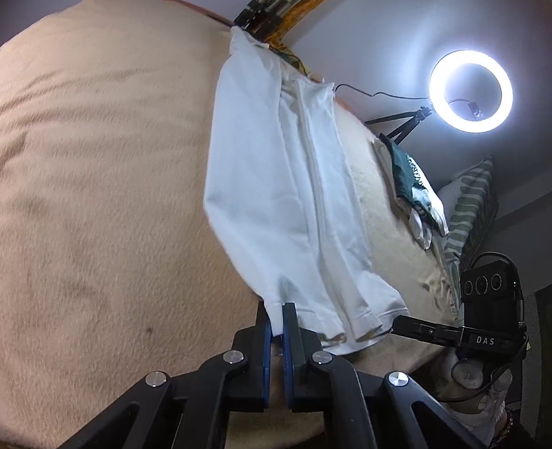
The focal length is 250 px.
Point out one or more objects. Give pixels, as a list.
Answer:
- ring light (470, 90)

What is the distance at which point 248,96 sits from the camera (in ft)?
0.863

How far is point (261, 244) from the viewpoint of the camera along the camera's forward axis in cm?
18.2

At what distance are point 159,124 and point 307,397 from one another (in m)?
0.202

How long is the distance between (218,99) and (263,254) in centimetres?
16.5

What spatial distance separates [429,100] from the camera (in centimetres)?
59.7

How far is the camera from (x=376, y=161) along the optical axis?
54.3cm

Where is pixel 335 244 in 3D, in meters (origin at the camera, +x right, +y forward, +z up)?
(0.057, 0.233, -0.018)

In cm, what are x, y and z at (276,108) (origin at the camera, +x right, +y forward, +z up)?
(0.0, 29.2, 14.8)

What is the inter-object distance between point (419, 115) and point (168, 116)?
2.390ft

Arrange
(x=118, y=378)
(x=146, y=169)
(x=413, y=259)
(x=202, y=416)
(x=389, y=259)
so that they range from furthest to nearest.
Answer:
(x=413, y=259)
(x=389, y=259)
(x=146, y=169)
(x=118, y=378)
(x=202, y=416)

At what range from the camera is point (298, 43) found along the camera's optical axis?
1.623 ft

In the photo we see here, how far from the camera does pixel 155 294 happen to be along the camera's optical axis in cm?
12.3

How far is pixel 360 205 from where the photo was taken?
35.1 cm

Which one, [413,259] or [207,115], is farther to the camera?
[413,259]

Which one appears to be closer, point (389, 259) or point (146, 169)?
point (146, 169)

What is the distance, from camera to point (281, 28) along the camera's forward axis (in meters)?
0.416

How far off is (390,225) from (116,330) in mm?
441
